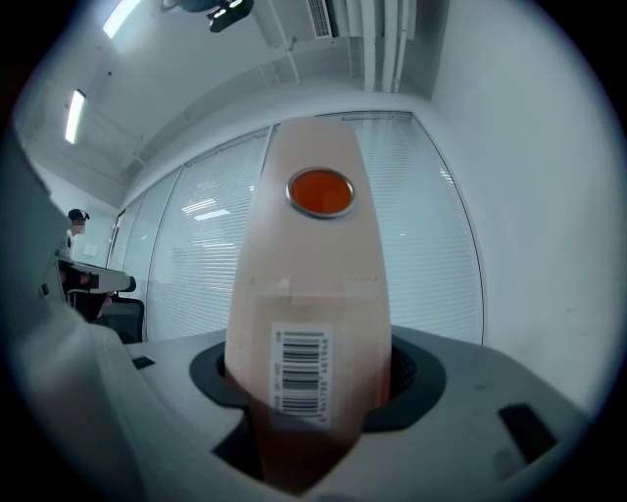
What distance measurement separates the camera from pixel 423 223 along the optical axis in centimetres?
58.9

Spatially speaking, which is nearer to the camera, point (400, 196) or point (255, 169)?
point (400, 196)

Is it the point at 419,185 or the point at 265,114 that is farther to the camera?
the point at 265,114

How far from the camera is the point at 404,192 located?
2.106 feet

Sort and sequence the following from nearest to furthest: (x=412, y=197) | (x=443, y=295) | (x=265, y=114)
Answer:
(x=443, y=295), (x=412, y=197), (x=265, y=114)

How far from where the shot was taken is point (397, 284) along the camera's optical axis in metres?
0.554

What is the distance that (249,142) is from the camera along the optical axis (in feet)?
3.291

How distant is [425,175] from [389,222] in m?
0.376

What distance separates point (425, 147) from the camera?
68.1 cm

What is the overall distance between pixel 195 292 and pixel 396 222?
117.8 cm

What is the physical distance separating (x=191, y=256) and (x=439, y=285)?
139.6cm

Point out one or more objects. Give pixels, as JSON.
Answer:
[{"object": "barcode label", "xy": [299, 374]}, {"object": "orange round sticker", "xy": [322, 193]}]

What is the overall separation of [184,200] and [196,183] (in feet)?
0.588

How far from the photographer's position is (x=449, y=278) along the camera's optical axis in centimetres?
50.9

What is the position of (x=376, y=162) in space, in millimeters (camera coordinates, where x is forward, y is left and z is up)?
(715, -343, 479)

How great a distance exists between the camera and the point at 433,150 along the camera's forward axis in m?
0.666

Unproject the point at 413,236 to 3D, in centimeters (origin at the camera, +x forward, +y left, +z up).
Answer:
(58.5, -44.2, 5.4)

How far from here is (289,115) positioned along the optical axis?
97.4 centimetres
